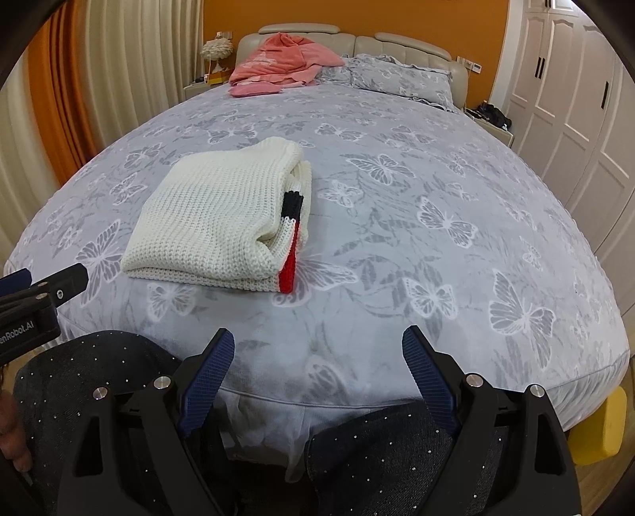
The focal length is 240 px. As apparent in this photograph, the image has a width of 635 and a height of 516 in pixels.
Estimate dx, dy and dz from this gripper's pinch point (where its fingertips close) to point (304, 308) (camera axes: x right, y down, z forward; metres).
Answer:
(-0.016, 0.005, 0.116)

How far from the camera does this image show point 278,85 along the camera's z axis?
1071 mm

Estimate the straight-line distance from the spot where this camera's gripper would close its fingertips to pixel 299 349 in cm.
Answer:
9.7

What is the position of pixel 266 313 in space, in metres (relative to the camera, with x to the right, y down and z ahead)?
(-0.052, 0.046, 0.237)

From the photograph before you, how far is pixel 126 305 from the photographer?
0.221 meters

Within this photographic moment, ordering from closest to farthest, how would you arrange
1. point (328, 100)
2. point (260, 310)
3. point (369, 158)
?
point (260, 310) → point (369, 158) → point (328, 100)

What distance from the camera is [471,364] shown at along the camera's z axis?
0.209m

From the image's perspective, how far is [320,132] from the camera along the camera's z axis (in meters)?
0.576

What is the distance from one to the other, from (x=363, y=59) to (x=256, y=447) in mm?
1877

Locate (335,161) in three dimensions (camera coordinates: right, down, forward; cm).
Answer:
(3.2, -21.0, 46.1)

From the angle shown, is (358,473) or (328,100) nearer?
(358,473)

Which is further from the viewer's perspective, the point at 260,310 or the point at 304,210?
the point at 304,210

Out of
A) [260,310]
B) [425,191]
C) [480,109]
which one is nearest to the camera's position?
[260,310]

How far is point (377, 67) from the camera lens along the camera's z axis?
115.7 centimetres

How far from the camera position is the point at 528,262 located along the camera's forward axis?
0.321 metres

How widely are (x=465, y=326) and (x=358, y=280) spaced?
13.8 cm

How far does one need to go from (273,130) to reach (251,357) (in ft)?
1.886

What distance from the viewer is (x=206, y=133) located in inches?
22.19

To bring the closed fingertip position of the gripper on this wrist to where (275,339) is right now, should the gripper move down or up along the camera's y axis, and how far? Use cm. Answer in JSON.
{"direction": "down", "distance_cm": 3.2}

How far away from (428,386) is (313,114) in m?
0.820

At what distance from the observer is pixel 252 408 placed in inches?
7.66

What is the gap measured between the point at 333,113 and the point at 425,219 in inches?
23.08

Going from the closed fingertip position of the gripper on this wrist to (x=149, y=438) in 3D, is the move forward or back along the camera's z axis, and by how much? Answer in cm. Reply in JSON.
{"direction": "back", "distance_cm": 8.8}

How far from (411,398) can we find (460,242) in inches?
9.94

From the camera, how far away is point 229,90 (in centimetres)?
92.6

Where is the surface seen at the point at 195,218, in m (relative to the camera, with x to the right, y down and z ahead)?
(-0.139, -0.054, 0.248)

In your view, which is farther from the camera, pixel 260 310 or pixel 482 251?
pixel 482 251
